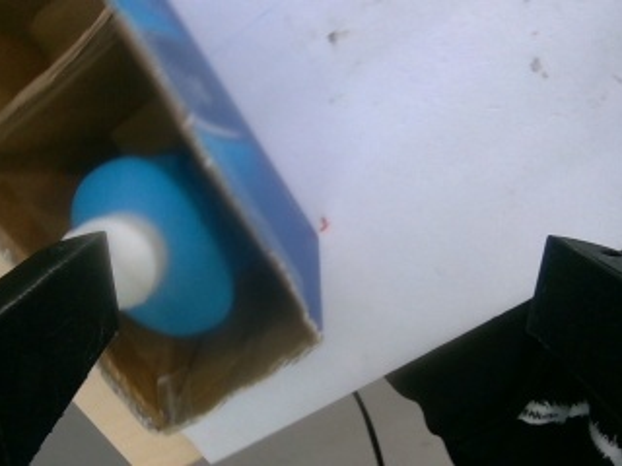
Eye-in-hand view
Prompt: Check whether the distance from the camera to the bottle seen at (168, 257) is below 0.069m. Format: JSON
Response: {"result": false}

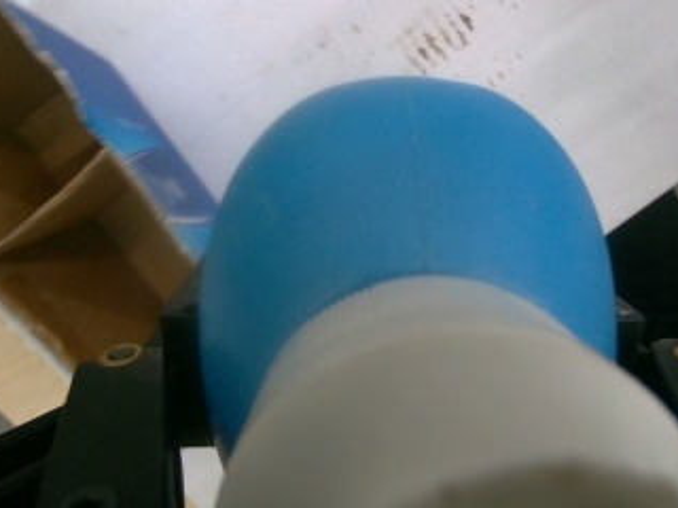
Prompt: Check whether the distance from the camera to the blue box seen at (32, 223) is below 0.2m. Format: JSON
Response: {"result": false}

